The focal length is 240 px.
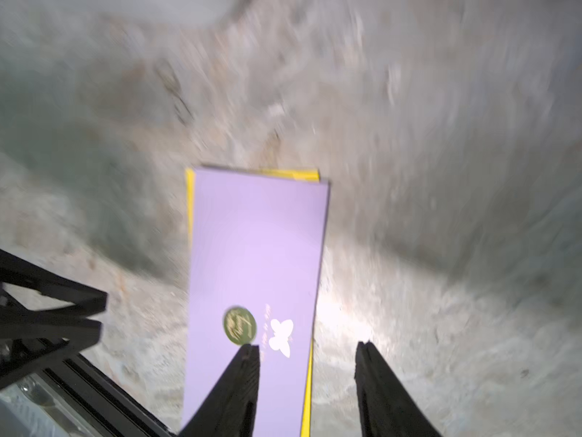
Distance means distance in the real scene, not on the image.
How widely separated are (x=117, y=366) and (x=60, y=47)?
0.983 ft

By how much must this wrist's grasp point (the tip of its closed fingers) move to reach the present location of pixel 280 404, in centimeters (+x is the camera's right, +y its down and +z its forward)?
(-1.4, 9.2, 10.7)

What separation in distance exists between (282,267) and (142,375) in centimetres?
18.6

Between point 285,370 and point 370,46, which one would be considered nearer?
point 370,46

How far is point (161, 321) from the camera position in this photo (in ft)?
0.775

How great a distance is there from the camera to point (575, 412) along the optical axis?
140mm

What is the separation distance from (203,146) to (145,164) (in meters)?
0.064

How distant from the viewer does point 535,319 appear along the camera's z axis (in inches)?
5.64

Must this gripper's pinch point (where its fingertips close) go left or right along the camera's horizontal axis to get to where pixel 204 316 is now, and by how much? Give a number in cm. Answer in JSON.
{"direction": "left", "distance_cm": 8.1}

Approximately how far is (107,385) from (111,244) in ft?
0.466

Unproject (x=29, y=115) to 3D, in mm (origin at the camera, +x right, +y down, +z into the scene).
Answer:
(-275, -102, 272)

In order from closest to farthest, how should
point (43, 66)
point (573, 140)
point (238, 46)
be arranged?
point (573, 140)
point (238, 46)
point (43, 66)

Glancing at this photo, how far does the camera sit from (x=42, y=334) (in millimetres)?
164

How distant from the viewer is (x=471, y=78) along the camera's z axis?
0.144m

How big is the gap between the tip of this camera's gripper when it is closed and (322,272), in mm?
91

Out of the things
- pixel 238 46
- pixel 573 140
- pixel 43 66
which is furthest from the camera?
pixel 43 66

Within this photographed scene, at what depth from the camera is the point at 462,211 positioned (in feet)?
0.496

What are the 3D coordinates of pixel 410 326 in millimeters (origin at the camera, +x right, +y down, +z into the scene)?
(84, 70, 167)

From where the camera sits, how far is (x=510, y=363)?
0.149 m

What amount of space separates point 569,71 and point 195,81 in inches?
9.80

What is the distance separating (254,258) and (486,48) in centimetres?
20.2

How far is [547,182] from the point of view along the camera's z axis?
0.136m

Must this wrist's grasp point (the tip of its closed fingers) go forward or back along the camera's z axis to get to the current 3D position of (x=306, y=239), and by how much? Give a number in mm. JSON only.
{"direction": "forward", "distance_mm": 89}

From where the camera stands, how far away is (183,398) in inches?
9.26

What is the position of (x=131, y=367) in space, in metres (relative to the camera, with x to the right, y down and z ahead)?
(-0.159, 0.138, 0.253)

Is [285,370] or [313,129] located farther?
[285,370]

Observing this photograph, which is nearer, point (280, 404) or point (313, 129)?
point (313, 129)
